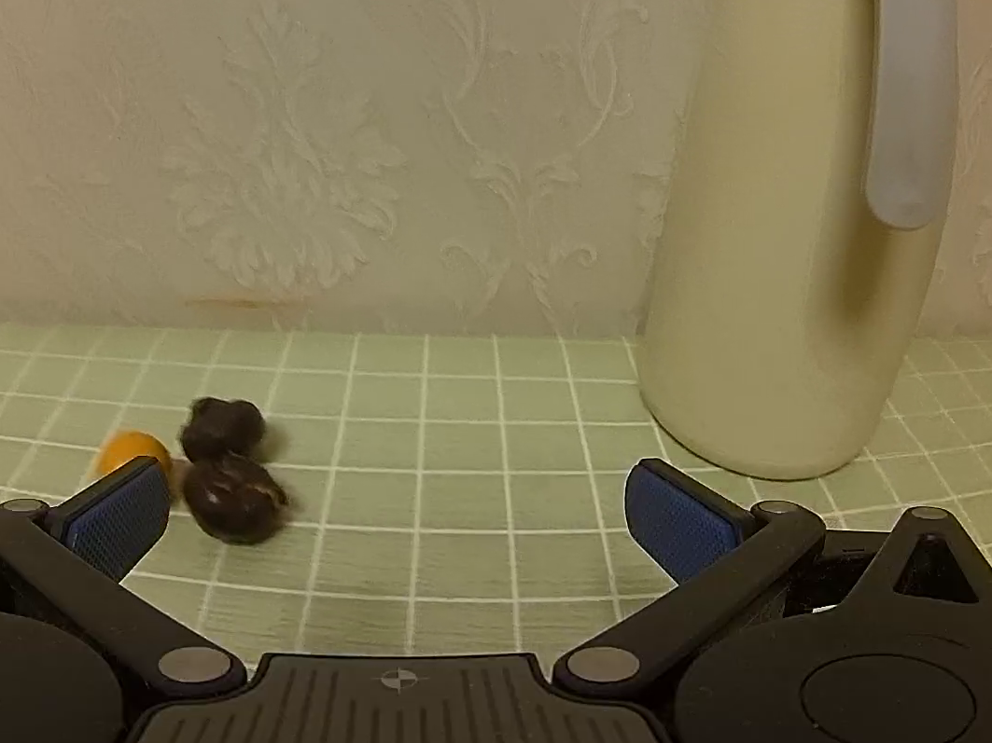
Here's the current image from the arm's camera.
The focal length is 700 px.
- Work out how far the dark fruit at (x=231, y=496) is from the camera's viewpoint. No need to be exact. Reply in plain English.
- Approximately 25 cm.
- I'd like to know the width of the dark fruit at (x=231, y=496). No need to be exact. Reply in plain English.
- About 4 cm.
